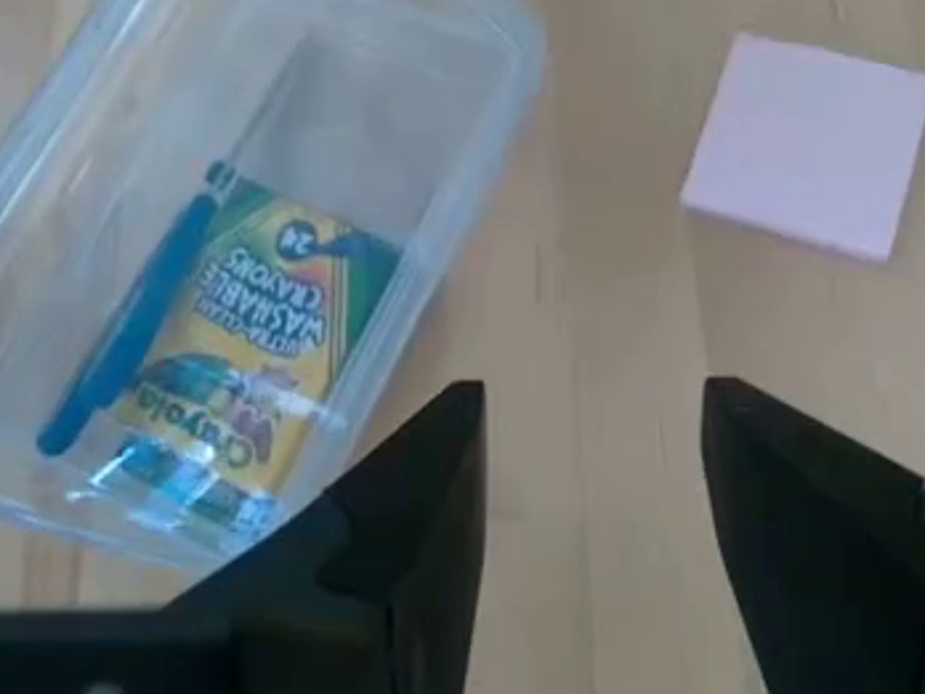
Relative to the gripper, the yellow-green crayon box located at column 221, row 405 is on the left.
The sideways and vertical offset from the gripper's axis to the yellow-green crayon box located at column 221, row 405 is 115 mm left and 91 mm down.
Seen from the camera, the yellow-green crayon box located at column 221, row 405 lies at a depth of 300 mm.
